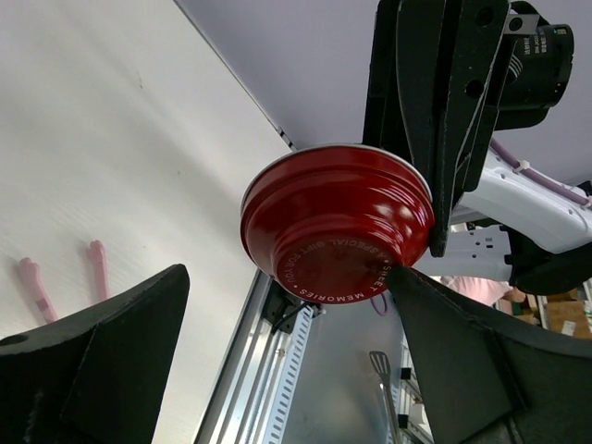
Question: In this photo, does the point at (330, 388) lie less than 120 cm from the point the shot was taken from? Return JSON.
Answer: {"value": true}

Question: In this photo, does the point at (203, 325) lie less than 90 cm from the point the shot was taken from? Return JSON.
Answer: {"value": true}

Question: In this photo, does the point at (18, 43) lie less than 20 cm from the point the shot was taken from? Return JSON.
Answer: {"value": false}

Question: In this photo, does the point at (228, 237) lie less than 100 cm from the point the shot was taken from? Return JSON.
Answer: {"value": true}

